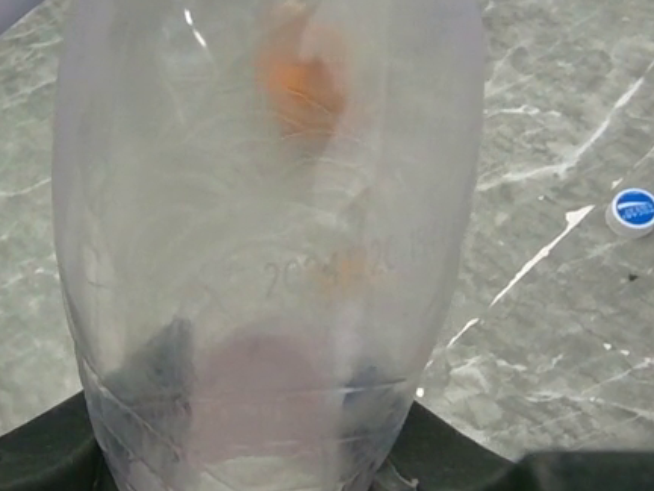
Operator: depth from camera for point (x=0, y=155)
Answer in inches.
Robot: 22.0
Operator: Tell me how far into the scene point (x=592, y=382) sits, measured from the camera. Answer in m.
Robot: 0.420
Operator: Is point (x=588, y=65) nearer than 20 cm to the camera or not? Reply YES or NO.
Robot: NO
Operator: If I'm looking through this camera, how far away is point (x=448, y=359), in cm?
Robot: 43.7
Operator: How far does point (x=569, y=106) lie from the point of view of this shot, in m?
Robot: 0.500
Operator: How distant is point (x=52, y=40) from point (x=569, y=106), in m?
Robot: 0.461
